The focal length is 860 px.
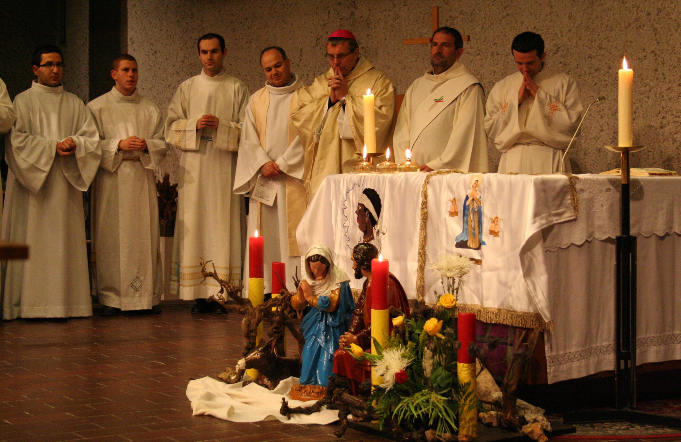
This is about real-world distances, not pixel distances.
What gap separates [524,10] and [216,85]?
270cm

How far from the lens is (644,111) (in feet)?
20.0

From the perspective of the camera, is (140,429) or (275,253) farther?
(275,253)

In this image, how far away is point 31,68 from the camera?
11.1m

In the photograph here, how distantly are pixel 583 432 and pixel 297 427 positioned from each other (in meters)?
1.25

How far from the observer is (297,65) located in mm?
8844

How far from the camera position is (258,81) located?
30.8 ft

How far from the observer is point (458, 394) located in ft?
11.5

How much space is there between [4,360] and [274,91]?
3142 mm

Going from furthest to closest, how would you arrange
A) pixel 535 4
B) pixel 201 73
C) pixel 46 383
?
pixel 201 73 > pixel 535 4 > pixel 46 383

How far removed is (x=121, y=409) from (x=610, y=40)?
4.34 m

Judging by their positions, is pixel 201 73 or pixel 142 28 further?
pixel 142 28

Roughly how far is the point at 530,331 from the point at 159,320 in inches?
154

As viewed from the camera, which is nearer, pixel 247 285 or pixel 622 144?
pixel 622 144

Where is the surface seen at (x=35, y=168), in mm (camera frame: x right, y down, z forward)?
(-2510, -430, 7051)

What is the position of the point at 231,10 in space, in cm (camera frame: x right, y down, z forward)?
(-122, -237, 963)

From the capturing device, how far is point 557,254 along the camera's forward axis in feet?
12.7

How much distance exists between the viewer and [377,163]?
612 centimetres

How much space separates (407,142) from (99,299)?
318 centimetres

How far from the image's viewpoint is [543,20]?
6.71 meters

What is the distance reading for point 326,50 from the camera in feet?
28.0

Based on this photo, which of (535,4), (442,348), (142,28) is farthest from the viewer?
(142,28)

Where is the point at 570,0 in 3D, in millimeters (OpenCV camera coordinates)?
(1753, -1682, 6535)
